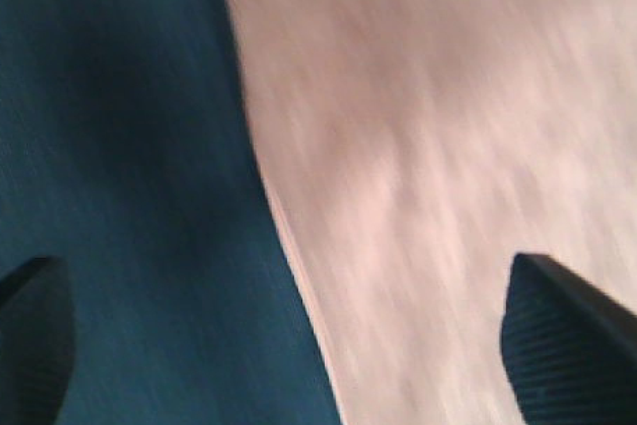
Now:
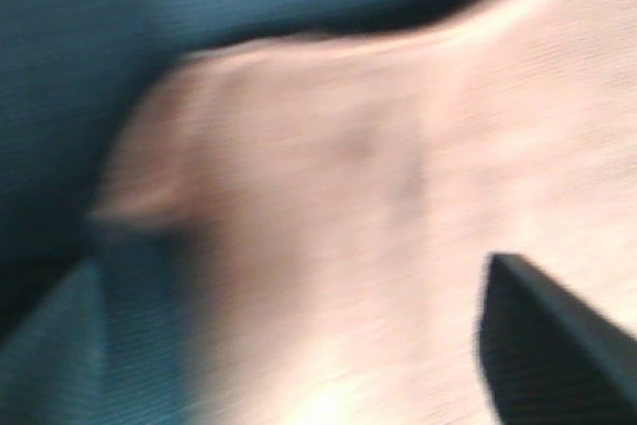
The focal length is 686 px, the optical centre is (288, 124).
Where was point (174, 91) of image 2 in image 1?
out of view
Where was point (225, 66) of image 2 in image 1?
out of view
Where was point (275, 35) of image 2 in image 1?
out of view
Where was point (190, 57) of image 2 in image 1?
out of view
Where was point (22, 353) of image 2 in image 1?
on the gripper
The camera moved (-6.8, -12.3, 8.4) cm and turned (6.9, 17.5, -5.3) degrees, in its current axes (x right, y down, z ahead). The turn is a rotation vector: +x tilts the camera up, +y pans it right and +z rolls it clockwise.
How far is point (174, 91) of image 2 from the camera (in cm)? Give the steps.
Same point in image 1: out of view, so can't triangulate
Depth ~ 11.8 cm
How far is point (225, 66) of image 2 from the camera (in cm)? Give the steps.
Same point in image 1: out of view, so can't triangulate
Depth ~ 12.1 cm
